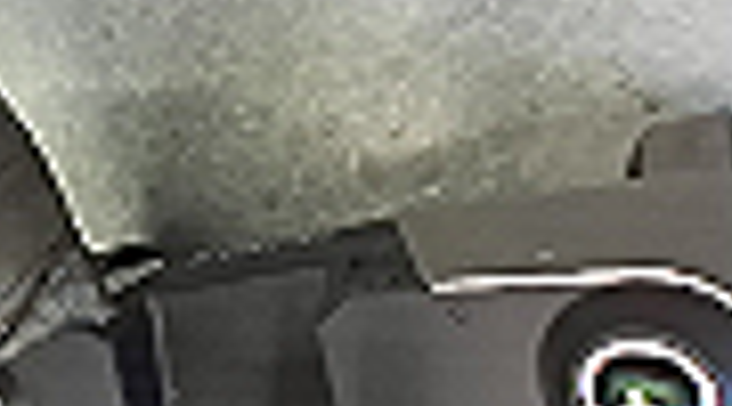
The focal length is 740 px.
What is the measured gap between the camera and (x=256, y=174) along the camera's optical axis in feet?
2.46

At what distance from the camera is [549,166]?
2.051 ft

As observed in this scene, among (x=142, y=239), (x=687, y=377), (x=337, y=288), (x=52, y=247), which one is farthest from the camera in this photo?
(x=142, y=239)

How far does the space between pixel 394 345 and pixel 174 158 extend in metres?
0.46

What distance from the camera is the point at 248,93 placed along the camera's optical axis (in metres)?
0.73

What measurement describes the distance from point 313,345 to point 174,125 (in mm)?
375

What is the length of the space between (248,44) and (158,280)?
10.16 inches

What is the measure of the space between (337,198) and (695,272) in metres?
0.41

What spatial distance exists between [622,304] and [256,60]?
0.46 metres

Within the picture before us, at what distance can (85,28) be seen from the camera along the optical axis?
2.615 ft

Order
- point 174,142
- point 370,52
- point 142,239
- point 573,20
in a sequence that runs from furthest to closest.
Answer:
1. point 142,239
2. point 174,142
3. point 370,52
4. point 573,20

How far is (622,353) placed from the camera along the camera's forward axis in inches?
13.63

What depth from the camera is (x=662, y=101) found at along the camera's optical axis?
0.58m

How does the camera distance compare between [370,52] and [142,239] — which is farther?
[142,239]

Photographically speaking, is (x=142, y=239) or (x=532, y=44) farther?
(x=142, y=239)

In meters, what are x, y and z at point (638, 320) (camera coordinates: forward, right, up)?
(0.345, 0.117, -0.051)

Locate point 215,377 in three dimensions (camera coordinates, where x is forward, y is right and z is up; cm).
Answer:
(54.7, -11.4, -13.2)

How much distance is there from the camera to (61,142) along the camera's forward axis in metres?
0.87

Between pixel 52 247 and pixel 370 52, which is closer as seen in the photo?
pixel 52 247

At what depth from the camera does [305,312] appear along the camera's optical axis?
0.50 m

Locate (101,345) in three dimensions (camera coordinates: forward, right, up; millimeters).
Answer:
(546, -203, -110)

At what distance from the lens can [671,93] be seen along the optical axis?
57.4 cm

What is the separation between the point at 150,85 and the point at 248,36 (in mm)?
143
